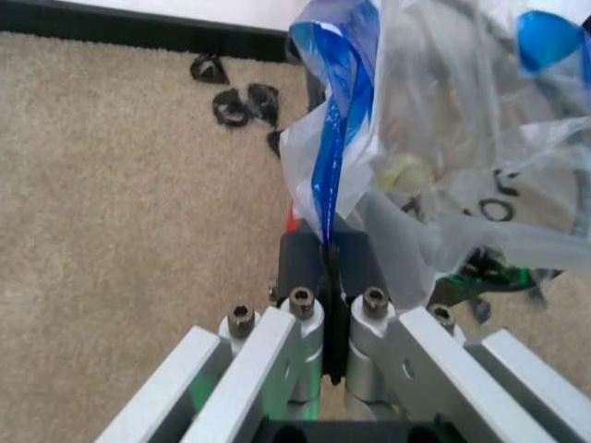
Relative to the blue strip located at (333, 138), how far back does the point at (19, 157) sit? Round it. around 29 cm
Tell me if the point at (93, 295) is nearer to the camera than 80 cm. yes
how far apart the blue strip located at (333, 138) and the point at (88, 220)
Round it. around 41 cm
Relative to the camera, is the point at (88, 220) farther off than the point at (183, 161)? no
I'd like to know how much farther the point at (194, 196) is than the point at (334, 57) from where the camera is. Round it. around 33 cm
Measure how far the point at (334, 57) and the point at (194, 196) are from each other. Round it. around 37 cm
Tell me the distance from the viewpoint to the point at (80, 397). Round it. around 33 cm
